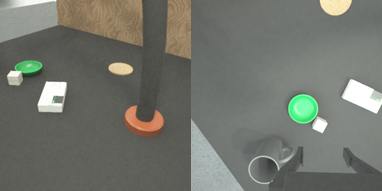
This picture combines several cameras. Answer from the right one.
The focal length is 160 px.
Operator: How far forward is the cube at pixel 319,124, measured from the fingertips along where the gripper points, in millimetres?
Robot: 280 millimeters.
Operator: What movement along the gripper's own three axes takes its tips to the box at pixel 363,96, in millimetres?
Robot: Right 149 millimeters, then up 18 millimeters, then forward 287 millimeters.
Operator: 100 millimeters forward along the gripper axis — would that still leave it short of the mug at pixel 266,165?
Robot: Yes.
